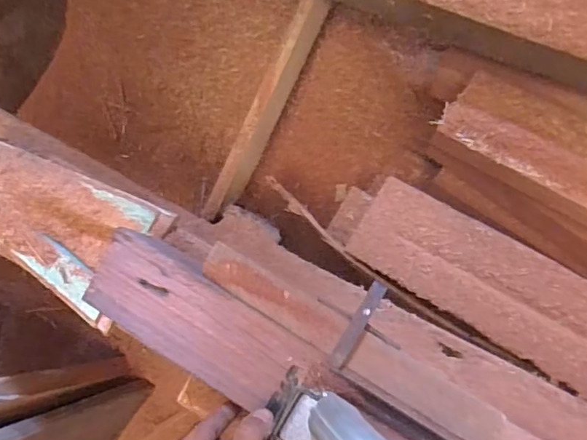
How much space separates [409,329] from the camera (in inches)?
23.36

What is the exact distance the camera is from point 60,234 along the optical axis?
58.0 cm

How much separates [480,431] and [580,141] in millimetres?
414

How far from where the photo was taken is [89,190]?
568mm

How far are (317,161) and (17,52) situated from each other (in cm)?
72.1

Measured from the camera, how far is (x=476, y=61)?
703 millimetres

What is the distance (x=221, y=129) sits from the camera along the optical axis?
40.35 inches

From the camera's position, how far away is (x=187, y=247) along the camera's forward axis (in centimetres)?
55.8

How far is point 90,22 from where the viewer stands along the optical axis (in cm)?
126.1

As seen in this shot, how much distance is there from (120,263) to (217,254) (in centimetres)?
8.6

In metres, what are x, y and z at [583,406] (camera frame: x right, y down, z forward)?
(0.314, 0.202, 0.558)

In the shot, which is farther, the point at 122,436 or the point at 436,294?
the point at 122,436

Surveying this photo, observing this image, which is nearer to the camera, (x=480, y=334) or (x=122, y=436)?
(x=480, y=334)

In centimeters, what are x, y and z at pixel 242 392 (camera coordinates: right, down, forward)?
(-4.2, 14.2, 42.6)

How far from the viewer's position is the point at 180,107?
1185mm

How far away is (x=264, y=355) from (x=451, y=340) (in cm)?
26.8

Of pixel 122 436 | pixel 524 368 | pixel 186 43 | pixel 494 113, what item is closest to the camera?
pixel 524 368

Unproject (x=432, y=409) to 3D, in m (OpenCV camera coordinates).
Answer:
(0.109, 0.149, 0.406)

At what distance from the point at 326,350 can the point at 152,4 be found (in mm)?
1129

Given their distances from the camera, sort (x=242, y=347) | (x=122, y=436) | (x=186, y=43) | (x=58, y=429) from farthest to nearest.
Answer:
(x=186, y=43), (x=122, y=436), (x=58, y=429), (x=242, y=347)

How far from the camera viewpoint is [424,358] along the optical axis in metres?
0.581

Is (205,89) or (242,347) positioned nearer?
(242,347)

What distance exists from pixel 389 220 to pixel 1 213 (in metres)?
0.433
